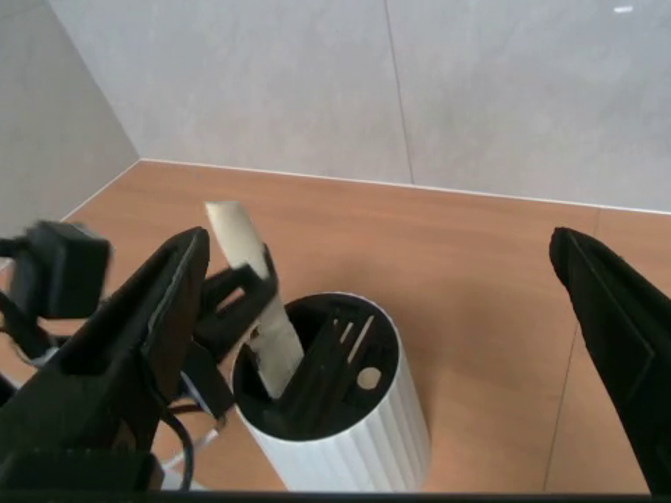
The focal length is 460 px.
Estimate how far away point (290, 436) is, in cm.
33.4
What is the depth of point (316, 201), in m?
0.911
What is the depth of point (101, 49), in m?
1.013
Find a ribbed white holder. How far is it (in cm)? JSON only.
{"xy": [373, 456], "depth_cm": 35.7}
